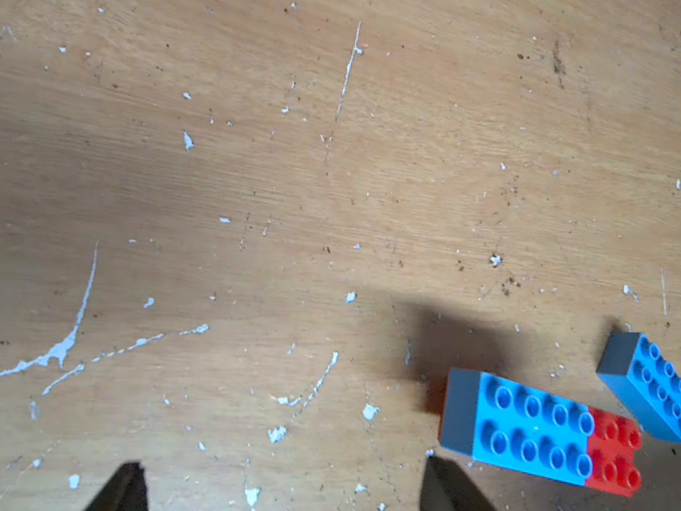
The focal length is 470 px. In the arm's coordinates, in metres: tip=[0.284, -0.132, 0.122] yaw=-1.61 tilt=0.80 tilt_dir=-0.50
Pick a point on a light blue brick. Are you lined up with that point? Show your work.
Light blue brick: at (639, 375)
Spot straight below the gripper: (159, 403)
Error right in the image ≈ 0.282 m
Error up in the image ≈ 0.003 m
Image right, in the arm's axes = (cos(yaw), sin(yaw)) = (cos(-1.61), sin(-1.61)) = (-0.039, -0.999)
Image up, in the arm's axes = (-sin(yaw), cos(yaw)) = (0.999, -0.039)
Move = error right * image right + error up * image up = 0.282 * (-0.039, -0.999) + 0.003 * (0.999, -0.039) = (-0.008, -0.282) m
Target = tip + move = (0.284, -0.132) + (-0.008, -0.282) = (0.276, -0.414) m
Distance to move = sqrt((-0.008)^2 + (-0.282)^2) = 0.282 m
Lined up (within 0.02 m)? 0.282 >= 0.02, so no
